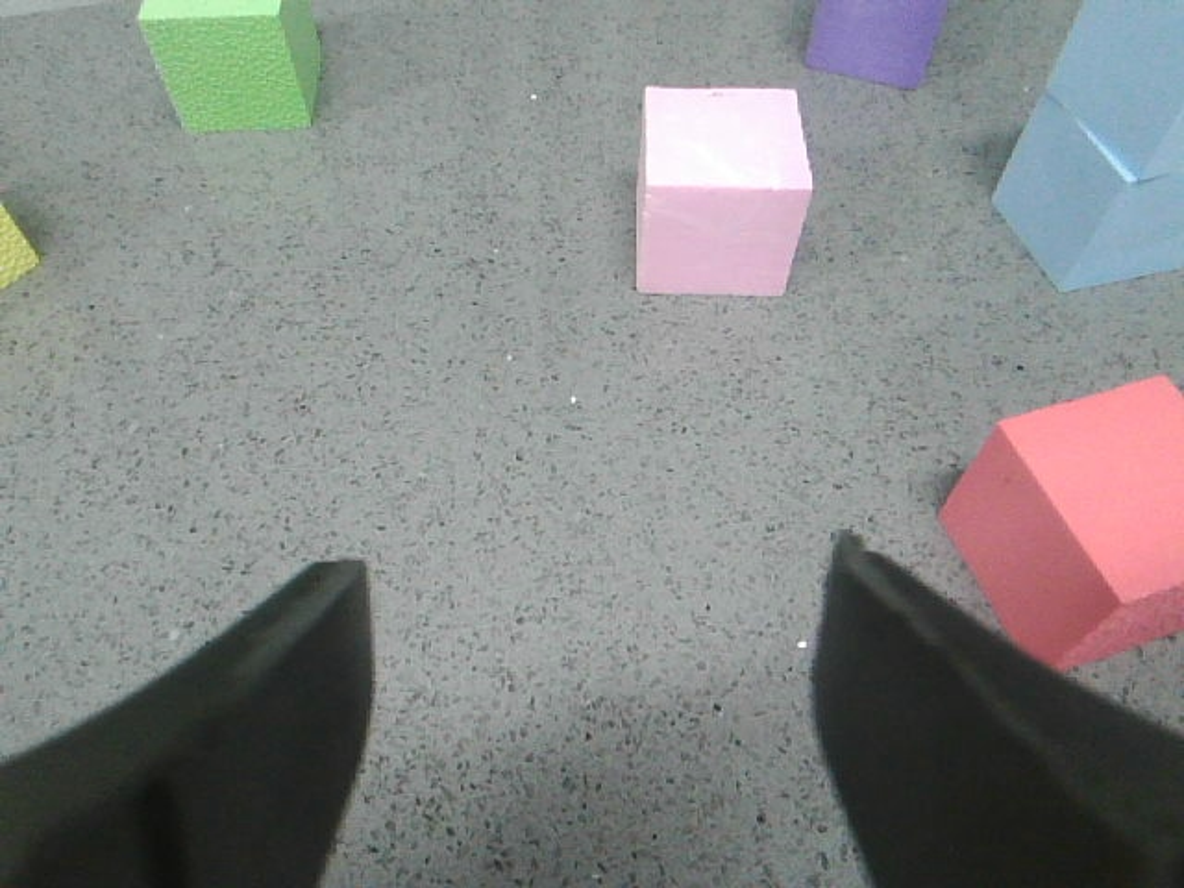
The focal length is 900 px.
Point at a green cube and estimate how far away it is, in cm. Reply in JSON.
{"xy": [235, 60], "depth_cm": 41.2}
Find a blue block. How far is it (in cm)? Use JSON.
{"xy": [1096, 222], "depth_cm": 35.9}
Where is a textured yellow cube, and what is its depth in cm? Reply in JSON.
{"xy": [19, 258], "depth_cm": 38.1}
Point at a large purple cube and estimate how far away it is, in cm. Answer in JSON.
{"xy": [877, 41], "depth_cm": 45.4}
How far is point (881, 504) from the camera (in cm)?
32.6
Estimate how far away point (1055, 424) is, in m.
0.28
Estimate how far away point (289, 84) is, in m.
0.42
